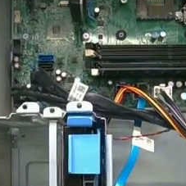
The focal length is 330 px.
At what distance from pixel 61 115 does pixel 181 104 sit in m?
0.188

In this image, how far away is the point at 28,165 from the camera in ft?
1.180

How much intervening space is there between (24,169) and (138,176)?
13.0 centimetres

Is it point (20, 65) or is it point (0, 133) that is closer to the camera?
point (0, 133)

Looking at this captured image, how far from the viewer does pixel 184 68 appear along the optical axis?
0.333m

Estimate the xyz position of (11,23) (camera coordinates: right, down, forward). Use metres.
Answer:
(-0.091, -0.076, 0.368)

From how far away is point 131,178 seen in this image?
363 millimetres

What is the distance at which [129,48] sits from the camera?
360 mm

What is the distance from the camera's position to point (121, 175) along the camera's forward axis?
29.6 cm

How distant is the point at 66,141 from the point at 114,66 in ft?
0.494

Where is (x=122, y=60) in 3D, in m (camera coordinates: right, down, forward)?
(0.031, -0.034, 0.355)

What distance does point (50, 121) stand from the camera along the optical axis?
21.7 cm

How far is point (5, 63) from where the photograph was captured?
0.334 meters

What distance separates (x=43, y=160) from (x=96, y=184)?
0.519ft

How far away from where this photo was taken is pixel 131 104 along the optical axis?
343 mm

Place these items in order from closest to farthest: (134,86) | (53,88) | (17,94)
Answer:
1. (53,88)
2. (17,94)
3. (134,86)

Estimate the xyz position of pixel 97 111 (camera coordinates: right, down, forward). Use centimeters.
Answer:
(0.4, 1.8, 29.7)

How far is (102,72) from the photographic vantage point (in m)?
0.342

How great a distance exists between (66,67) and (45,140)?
84 millimetres

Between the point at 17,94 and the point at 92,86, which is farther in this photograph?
the point at 92,86

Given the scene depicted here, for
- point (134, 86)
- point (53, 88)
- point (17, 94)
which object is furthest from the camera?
point (134, 86)

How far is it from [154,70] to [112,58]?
4.6 centimetres

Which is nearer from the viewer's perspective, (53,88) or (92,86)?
(53,88)
